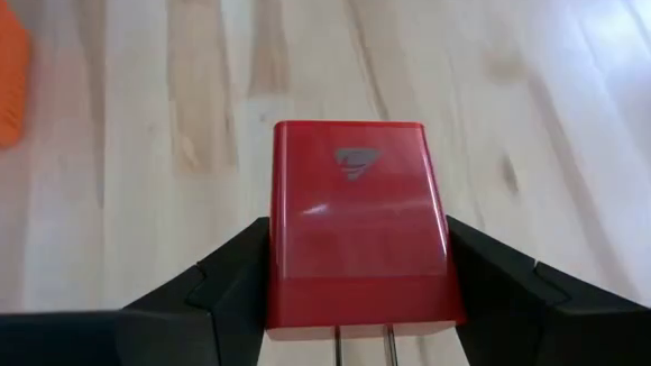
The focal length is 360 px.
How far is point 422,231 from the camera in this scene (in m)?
0.096

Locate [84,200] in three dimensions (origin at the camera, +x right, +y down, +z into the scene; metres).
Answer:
(-0.152, 0.011, 0.232)

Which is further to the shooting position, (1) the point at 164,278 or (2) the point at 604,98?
(2) the point at 604,98

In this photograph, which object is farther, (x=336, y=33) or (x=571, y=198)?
(x=336, y=33)

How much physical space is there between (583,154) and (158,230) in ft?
0.918

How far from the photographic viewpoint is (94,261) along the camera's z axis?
221 millimetres

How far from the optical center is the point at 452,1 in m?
0.275

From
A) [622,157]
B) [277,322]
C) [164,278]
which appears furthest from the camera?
[622,157]

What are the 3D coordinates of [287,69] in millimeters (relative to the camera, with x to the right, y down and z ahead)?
(-27, -81, 259)

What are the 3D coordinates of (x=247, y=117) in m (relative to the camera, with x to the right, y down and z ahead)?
(-0.053, -0.045, 0.249)

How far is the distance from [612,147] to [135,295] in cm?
31.9

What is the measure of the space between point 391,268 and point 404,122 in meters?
0.044

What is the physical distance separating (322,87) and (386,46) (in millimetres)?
57

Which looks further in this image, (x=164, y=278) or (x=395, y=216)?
(x=164, y=278)

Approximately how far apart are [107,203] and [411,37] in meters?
0.237

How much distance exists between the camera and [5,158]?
0.785 feet

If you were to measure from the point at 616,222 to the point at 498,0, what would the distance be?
180mm

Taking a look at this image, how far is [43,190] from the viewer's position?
9.18 inches

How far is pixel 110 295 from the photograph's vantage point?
0.215 metres

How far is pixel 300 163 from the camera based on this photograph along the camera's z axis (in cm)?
10.2

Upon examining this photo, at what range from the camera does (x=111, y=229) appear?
22.6 cm

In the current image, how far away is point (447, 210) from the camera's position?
230 mm

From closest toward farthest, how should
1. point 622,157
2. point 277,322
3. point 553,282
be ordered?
point 553,282 < point 277,322 < point 622,157
